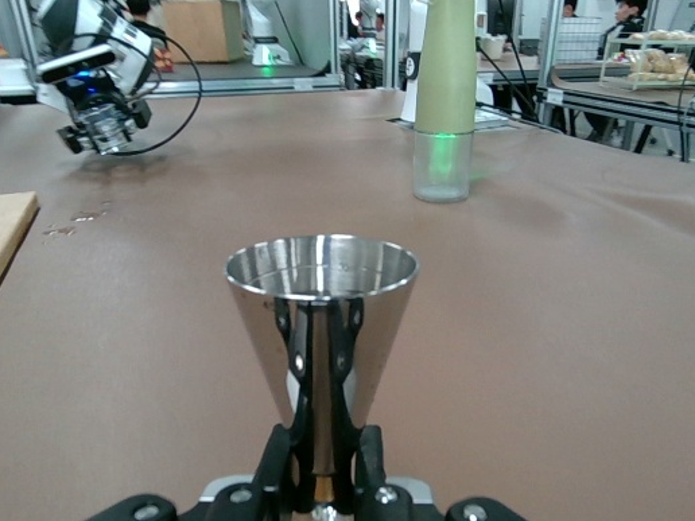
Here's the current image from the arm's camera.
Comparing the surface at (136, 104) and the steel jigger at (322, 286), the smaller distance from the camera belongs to the steel jigger at (322, 286).
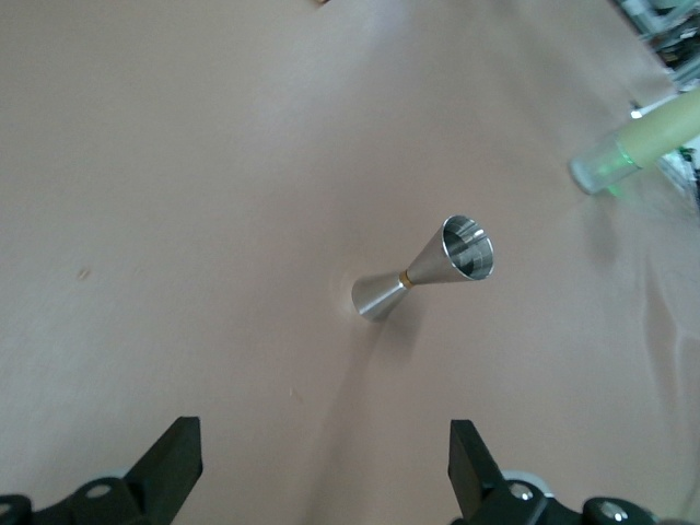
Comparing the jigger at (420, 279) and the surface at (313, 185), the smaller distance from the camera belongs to the jigger at (420, 279).
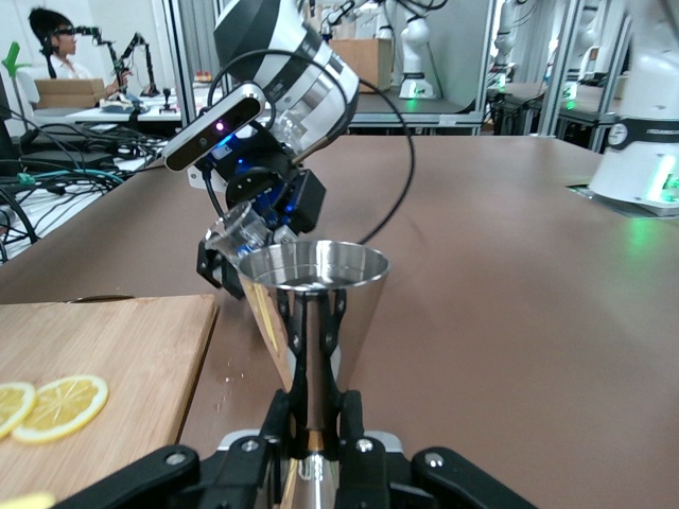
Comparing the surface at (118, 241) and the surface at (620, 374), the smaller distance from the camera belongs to the surface at (620, 374).
